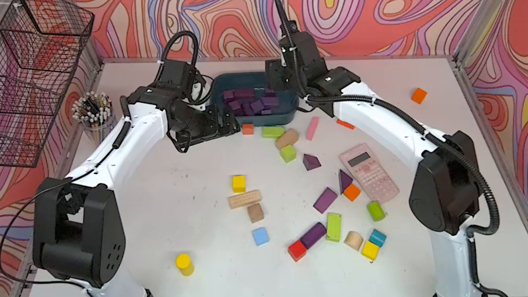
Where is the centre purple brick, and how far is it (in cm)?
(328, 197), 92.6 cm
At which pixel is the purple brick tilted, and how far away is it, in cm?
(248, 109), 107.3 cm
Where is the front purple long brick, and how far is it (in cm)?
(318, 230), 86.1 cm
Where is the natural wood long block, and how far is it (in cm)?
(253, 197), 92.1 cm
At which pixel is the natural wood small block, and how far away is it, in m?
(256, 213), 0.884 m
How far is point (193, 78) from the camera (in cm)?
74.5
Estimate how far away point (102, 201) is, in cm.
44.6
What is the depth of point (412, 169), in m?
0.560
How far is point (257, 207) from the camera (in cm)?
89.3
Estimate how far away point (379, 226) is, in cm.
88.6
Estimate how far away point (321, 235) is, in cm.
86.1
